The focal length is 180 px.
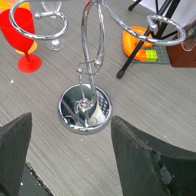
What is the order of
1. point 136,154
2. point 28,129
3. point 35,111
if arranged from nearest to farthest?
point 136,154, point 28,129, point 35,111

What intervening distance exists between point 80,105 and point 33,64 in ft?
0.702

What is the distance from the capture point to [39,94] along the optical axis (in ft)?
1.603

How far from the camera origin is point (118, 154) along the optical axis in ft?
0.417

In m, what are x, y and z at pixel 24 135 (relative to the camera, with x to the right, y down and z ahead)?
(-0.053, 0.027, 0.122)

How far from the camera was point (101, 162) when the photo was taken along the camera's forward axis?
42.0 centimetres

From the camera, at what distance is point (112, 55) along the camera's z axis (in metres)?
0.598

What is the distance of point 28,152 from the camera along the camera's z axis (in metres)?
0.405

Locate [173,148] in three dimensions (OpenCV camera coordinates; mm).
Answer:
(34, 23, 85)

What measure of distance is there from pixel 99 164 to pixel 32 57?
38.5 cm

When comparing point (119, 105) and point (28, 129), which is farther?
point (119, 105)

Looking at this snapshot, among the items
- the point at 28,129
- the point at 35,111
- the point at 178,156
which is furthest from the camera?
the point at 35,111

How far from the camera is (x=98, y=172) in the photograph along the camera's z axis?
1.337 ft

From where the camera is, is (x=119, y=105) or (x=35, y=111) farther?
(x=119, y=105)

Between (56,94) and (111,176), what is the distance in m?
0.257

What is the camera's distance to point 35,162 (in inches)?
15.63

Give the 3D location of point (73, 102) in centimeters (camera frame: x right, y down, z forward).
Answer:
(-6.8, 1.2, 46.9)

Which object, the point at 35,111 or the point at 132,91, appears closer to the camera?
the point at 35,111

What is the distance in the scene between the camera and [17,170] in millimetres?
108

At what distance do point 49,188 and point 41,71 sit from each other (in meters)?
0.329

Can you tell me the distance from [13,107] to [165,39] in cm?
55.5

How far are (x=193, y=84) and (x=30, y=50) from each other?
519 millimetres

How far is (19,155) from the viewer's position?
0.111 meters
